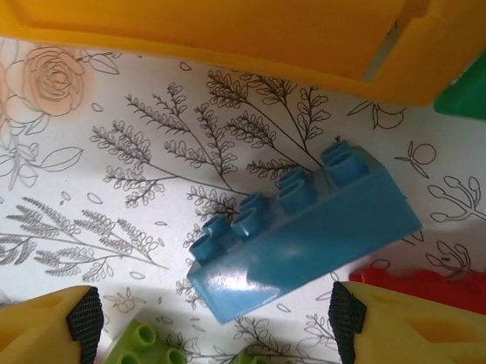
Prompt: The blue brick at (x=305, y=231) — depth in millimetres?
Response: 100

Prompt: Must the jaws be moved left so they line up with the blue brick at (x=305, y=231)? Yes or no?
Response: No.

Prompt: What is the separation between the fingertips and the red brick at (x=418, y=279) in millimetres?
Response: 74

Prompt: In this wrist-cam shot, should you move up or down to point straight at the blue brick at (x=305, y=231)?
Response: up

